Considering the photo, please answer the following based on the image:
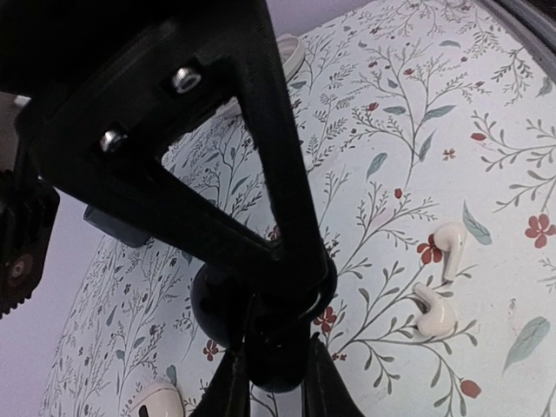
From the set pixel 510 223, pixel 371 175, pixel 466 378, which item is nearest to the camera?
pixel 466 378

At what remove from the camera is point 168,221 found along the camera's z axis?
0.218 ft

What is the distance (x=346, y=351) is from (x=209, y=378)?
0.347ft

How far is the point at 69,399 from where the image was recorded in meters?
0.284

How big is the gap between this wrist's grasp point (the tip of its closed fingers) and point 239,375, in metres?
0.023

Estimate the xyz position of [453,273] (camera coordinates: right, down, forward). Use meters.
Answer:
(0.089, 0.034, 0.128)

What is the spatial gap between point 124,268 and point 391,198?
0.366 metres

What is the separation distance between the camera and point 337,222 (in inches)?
7.94

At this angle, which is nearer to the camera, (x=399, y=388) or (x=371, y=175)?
(x=399, y=388)

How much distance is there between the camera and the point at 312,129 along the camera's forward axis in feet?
0.944

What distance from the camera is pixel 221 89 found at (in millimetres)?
66

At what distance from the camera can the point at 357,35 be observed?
0.362 m

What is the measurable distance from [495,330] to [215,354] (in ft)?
0.592

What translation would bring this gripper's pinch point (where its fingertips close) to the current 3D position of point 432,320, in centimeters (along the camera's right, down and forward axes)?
(7.1, 0.1, 2.2)

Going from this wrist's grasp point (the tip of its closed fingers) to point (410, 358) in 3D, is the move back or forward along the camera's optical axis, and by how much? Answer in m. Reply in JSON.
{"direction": "forward", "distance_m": 0.027}

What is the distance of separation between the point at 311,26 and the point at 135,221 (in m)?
0.599

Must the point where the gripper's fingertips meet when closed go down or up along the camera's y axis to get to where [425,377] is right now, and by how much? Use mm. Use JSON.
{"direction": "down", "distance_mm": 29}

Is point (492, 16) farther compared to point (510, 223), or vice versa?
point (492, 16)

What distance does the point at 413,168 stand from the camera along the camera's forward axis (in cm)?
18.6

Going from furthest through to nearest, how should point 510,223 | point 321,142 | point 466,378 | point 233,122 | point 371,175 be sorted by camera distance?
point 233,122 > point 321,142 > point 371,175 > point 510,223 > point 466,378

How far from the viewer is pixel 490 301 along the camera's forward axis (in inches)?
4.38

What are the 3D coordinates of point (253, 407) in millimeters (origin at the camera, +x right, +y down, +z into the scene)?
(-14, 124, 153)

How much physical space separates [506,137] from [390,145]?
0.089 m

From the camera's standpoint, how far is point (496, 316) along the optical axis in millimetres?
105

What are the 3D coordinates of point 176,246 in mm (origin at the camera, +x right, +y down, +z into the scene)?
(-24, 10, 70)

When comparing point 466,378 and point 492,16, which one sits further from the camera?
point 492,16

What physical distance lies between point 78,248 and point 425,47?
642 millimetres
